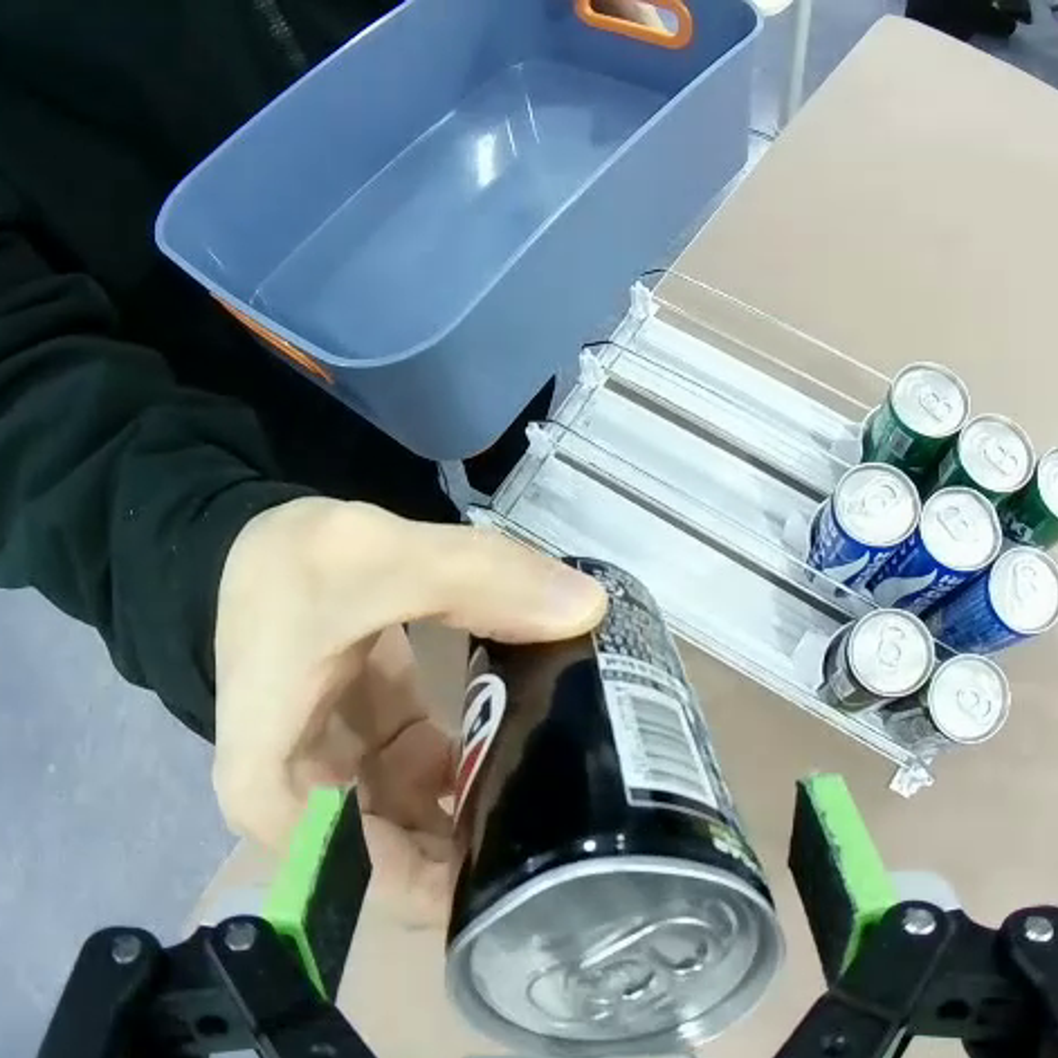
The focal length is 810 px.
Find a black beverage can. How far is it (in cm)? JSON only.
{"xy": [614, 830], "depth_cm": 10.8}
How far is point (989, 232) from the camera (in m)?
0.65
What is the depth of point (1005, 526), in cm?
49.0
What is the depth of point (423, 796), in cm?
22.7
